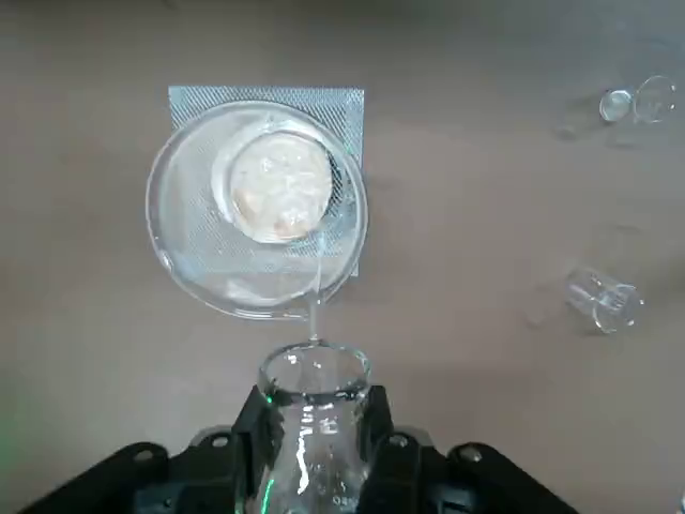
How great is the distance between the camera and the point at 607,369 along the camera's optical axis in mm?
489

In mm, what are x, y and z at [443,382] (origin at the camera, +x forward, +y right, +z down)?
(483, 116, 145)

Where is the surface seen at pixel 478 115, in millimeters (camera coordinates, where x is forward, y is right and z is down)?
(401, 131, -140)

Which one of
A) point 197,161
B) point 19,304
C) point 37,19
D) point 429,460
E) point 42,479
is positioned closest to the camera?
point 429,460

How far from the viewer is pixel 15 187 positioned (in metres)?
0.399

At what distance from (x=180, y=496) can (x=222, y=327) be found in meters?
0.384

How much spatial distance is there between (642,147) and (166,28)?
47.3 cm

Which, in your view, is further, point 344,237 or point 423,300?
point 423,300

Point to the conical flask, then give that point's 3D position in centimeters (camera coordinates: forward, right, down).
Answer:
(313, 402), at (12.9, -1.0, 4.5)

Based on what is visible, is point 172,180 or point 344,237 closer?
point 172,180

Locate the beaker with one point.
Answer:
(313, 439)

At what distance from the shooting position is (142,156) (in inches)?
15.63

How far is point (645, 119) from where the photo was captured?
0.409 m

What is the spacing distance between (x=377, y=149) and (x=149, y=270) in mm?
264

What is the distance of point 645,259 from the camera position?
0.452m

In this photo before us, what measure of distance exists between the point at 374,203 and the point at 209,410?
11.95 inches

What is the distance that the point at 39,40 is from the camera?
36.5 centimetres

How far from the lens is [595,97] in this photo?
1.316 ft

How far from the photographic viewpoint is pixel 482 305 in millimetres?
458
